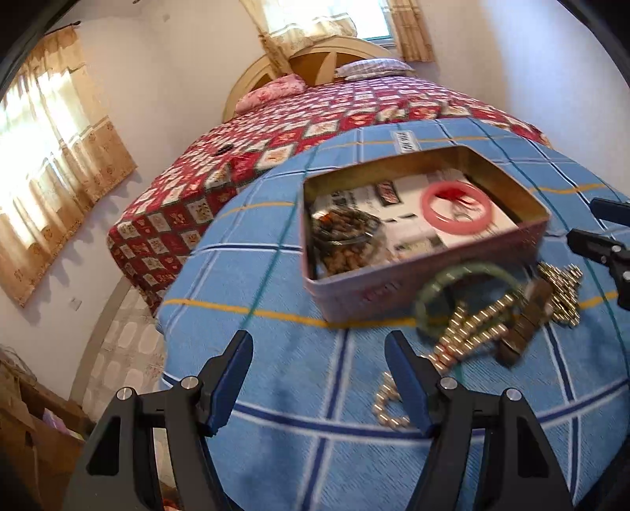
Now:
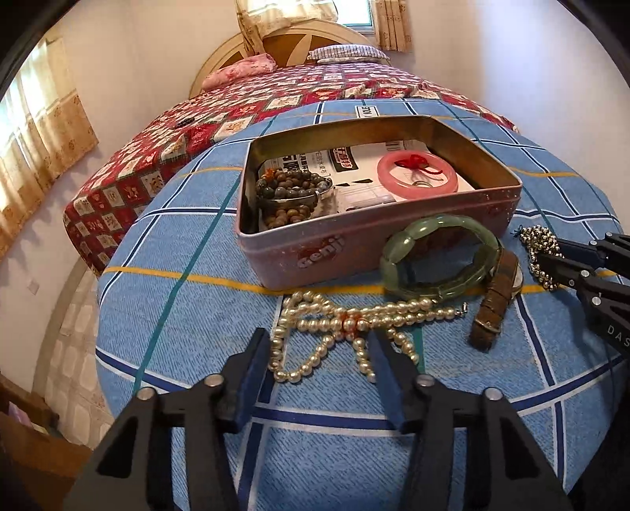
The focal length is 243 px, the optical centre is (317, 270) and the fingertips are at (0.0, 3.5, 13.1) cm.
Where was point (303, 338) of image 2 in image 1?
[363, 367]
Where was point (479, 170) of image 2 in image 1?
[512, 197]
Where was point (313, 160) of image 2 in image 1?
[360, 195]
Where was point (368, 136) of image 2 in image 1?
[409, 169]
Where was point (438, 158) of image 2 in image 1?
[475, 188]
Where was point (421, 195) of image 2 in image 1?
[461, 229]
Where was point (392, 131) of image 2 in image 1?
[431, 162]
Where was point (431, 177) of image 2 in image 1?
[469, 208]
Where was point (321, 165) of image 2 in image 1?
[368, 201]
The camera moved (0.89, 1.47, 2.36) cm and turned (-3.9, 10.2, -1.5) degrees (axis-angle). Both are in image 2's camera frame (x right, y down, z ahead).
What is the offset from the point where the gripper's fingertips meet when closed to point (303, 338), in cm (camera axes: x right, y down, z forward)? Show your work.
Same point in image 1: (363, 367)
Lens distortion: too large to triangulate
Depth by eye ≈ 12.9 cm
Right of the camera = (x - centre x) * depth / focal length = (303 - 317) * 12.9 / 243 = -0.7 cm
Down from the camera = (y - centre y) * depth / focal length = (338 - 270) * 12.9 / 243 = 3.6 cm
From the fingertips = (right, down, depth) - fingertips = (-0.7, 3.6, 12.9) - (0.0, 3.5, 13.1) = (-0.7, 0.1, -0.2) cm
Between the fingers? yes
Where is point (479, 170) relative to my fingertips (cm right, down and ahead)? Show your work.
Same point in image 1: (512, 197)
Lens distortion: too large to triangulate
Depth by eye ≈ 17.1 cm
Right of the camera ≈ 14.8 cm
Down from the camera ≈ -9.1 cm
From the fingertips = (right, down, depth) - fingertips = (14.8, -9.1, 17.1) - (0.0, 3.5, 13.1) = (14.8, -12.6, 4.0) cm
Between the fingers? no
